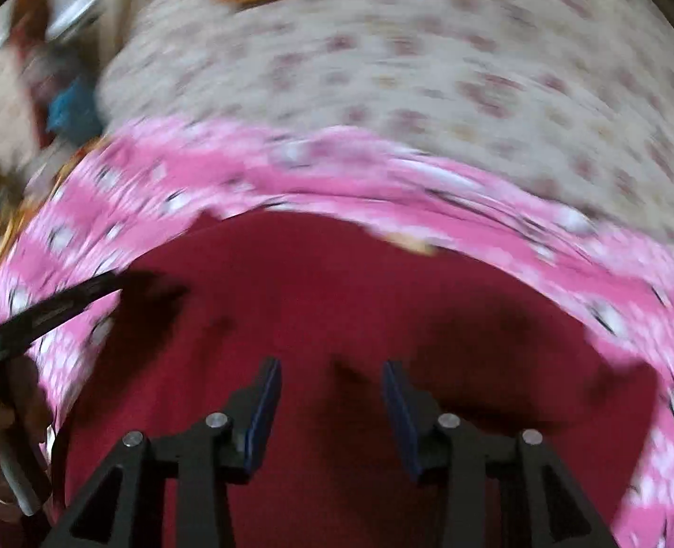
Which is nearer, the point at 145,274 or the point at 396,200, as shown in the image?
the point at 145,274

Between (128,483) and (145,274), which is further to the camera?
(145,274)

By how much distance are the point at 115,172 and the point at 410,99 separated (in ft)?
1.63

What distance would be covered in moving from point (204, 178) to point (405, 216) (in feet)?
0.98

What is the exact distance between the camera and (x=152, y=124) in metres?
0.39

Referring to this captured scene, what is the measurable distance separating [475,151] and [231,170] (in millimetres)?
301

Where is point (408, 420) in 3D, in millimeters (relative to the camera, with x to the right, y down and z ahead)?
(22, 45, 79)

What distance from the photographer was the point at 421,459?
6.3 cm

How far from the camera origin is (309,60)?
28.7 cm

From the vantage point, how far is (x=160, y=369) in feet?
0.56

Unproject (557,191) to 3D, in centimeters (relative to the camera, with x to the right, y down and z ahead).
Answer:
(21.6, -8.4, 21.4)

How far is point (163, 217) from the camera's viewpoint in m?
0.36

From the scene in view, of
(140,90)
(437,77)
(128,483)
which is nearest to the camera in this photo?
(128,483)

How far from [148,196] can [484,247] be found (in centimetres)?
48.6

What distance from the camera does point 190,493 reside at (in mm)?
44

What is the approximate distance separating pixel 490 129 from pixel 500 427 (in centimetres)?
26.2

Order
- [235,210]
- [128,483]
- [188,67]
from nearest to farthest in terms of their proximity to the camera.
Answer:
[128,483]
[235,210]
[188,67]

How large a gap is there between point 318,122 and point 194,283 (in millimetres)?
226

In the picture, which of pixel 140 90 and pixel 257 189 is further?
pixel 140 90

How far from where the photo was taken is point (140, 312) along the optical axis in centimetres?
20.0

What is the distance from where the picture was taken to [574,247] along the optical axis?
0.21 m

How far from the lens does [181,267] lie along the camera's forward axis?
0.21m

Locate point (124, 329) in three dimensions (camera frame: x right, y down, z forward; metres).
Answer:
(-0.175, 0.043, 0.189)
